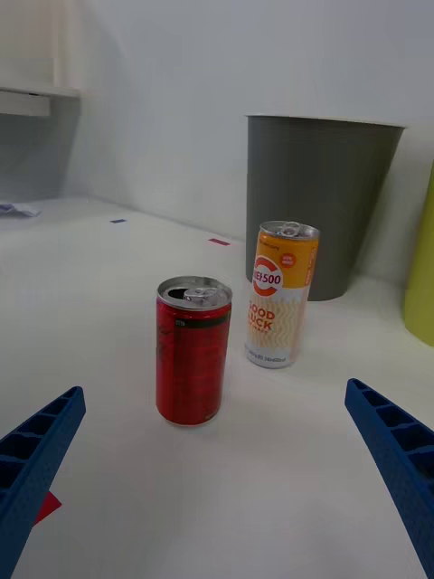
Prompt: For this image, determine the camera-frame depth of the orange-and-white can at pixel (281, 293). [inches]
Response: 12.1 inches

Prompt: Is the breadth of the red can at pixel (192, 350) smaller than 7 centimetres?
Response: Yes

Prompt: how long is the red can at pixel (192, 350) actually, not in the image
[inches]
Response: 4.5 inches

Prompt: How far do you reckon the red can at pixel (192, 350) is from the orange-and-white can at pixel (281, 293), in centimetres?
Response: 10.9 centimetres

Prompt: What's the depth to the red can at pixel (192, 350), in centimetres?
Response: 23.6 centimetres

